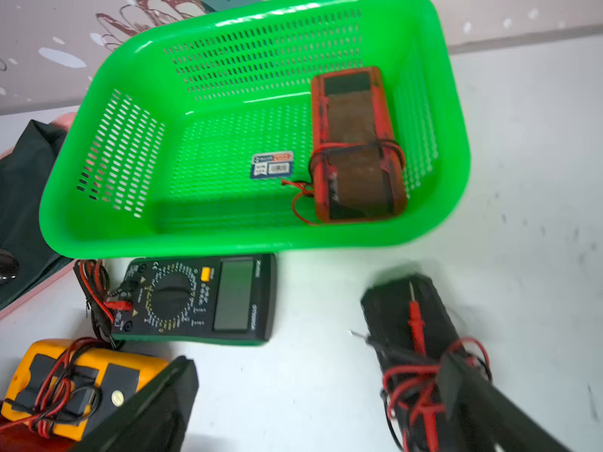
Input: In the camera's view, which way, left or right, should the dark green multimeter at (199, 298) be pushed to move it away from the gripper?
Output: left
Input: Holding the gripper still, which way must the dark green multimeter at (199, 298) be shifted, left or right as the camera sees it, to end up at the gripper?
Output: right
